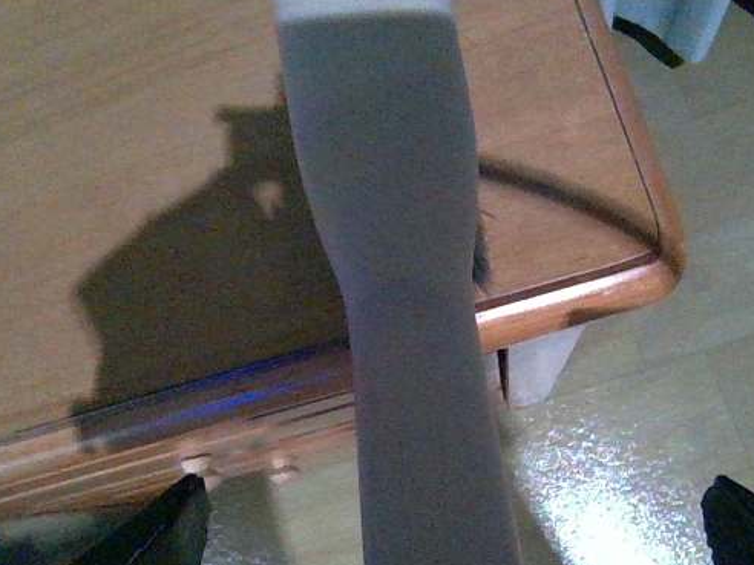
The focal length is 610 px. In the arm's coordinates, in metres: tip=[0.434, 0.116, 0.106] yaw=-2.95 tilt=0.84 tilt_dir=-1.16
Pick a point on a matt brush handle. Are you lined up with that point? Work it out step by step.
Matt brush handle: at (402, 371)
Where the gripper would land, going straight down: (449, 499)
Offset right in the image ≈ -0.006 m
Offset up in the image ≈ 0.021 m
Image right, in the arm's axes = (cos(yaw), sin(yaw)) = (cos(-2.95), sin(-2.95)) = (-0.982, -0.190)
Image up, in the arm's axes = (-sin(yaw), cos(yaw)) = (0.190, -0.982)
Move = offset right * image right + offset up * image up = -0.006 * (-0.982, -0.190) + 0.021 * (0.190, -0.982) = (0.010, -0.019) m
New position = tip + move = (0.434, 0.116) + (0.010, -0.019) = (0.444, 0.097) m
Length of the move = sqrt(0.010^2 + (-0.019)^2) = 0.021 m
Lined up (within 0.02 m)? 0.021 >= 0.02, so no
